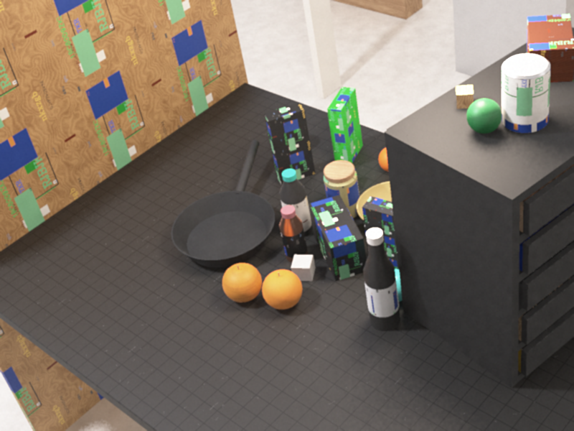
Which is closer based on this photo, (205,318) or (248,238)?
(205,318)

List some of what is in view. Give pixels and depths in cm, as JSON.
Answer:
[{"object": "bottle", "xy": [295, 198], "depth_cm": 193.4}, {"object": "block", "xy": [303, 267], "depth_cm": 186.8}]

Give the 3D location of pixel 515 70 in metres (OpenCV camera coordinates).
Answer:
(0.358, -0.227, 1.390)

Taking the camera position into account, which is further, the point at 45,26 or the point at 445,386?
the point at 45,26

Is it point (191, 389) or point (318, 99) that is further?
point (318, 99)

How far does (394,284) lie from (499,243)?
325 millimetres

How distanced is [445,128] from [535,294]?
0.31 m

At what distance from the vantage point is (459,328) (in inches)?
64.54

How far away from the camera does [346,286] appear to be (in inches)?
73.35

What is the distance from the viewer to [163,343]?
182.0cm

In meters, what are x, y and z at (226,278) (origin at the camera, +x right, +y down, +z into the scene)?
(-0.126, 0.130, 1.842)

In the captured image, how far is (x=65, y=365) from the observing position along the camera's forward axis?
183.4 centimetres

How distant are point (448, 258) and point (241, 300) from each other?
0.49 m

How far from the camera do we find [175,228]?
2.04m

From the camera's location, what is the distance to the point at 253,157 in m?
2.17

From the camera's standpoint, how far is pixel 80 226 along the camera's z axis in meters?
2.17

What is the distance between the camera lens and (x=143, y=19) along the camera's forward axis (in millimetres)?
2217

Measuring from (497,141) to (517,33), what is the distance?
2.02 m
